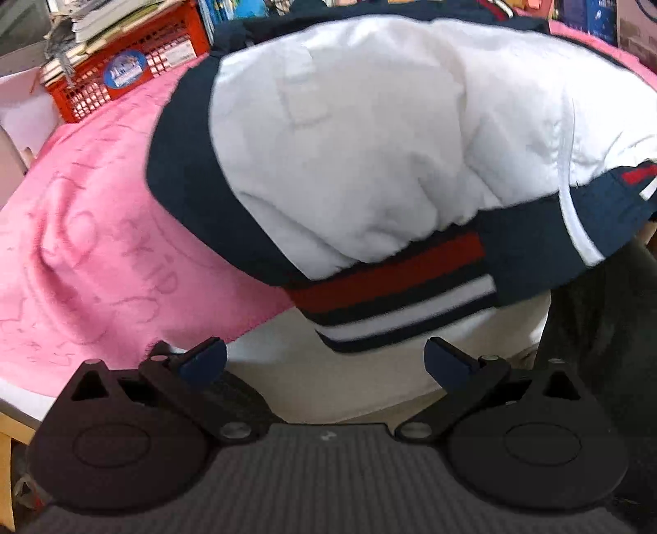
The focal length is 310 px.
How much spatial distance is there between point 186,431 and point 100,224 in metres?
0.111

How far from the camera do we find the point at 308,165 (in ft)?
0.344

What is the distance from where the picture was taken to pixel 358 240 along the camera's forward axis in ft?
0.384

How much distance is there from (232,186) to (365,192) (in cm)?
4.9

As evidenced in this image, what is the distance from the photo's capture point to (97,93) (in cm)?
43.3

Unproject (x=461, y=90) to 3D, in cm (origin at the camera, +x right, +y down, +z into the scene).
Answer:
(5.5, -7.2, 10.2)

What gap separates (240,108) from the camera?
0.112 metres

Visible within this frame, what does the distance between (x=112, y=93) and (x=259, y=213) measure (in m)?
0.644

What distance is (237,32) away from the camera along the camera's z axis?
233 millimetres

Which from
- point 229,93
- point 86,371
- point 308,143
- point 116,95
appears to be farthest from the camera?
point 116,95

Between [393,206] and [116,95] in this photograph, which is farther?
[116,95]

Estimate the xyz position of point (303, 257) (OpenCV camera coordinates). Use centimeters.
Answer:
(-0.9, -0.4, 11.8)

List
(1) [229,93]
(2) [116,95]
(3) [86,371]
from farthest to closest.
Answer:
(2) [116,95] → (1) [229,93] → (3) [86,371]

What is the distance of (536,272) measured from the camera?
5.62 inches

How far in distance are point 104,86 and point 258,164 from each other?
64.5cm

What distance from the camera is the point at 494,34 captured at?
5.13 inches

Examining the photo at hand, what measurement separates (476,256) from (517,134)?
0.062m

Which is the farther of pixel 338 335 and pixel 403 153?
pixel 338 335

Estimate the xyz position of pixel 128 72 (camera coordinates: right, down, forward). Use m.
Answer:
(-0.405, -0.396, 0.432)

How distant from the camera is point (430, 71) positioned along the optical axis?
105 mm

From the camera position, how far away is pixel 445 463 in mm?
48

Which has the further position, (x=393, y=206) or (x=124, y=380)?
(x=393, y=206)

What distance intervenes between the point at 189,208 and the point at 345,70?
86 mm
